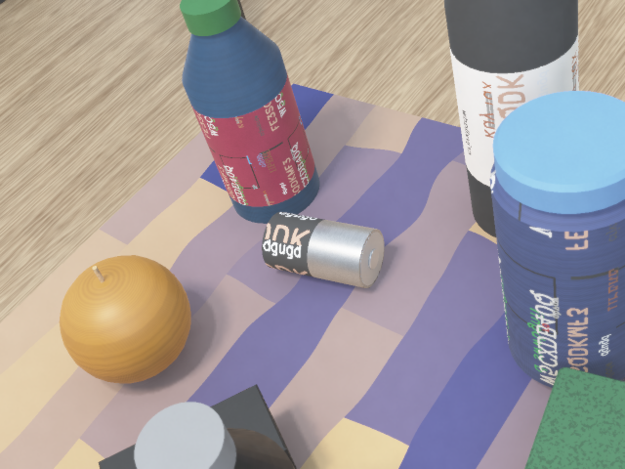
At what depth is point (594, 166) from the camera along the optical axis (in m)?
0.306

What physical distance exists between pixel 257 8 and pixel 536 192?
67.91 inches

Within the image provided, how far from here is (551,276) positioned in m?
0.335

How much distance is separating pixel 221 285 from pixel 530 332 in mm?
195

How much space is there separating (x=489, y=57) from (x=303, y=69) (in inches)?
54.22

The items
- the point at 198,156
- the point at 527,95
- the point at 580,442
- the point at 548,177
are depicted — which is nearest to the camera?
the point at 548,177

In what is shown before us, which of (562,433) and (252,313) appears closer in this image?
(562,433)

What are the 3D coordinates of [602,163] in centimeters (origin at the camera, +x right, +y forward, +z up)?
(10.5, 30.6, 2.6)

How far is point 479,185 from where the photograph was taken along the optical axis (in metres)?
0.452

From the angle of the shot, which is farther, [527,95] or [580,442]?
[527,95]

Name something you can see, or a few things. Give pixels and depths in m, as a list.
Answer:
- bottle [247,111]: 0.463 m

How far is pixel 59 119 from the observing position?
1.815 m

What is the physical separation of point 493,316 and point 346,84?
127.2cm

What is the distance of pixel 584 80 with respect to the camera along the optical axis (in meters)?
1.505

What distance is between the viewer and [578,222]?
31.3cm

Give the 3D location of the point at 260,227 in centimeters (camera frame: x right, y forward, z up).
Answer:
(-3.2, 52.3, 0.5)

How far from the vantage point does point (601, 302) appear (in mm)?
343

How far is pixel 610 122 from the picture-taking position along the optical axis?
320mm
